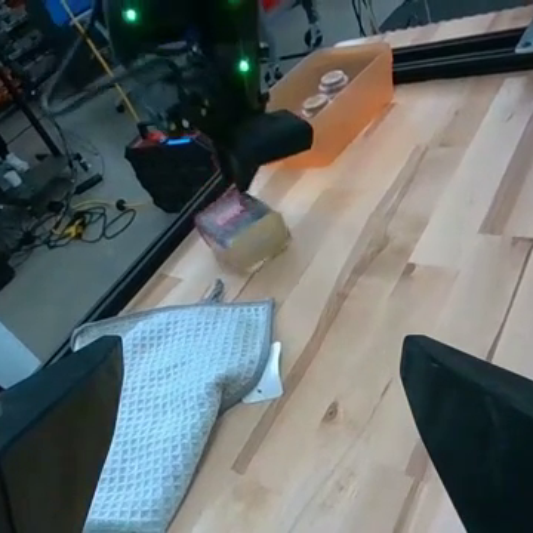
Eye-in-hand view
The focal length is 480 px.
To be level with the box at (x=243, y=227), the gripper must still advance 0.378 m.
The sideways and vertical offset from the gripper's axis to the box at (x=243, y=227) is 0.012 m right and 0.069 m down.
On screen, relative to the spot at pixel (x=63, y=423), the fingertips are higher.
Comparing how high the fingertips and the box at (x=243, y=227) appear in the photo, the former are lower.
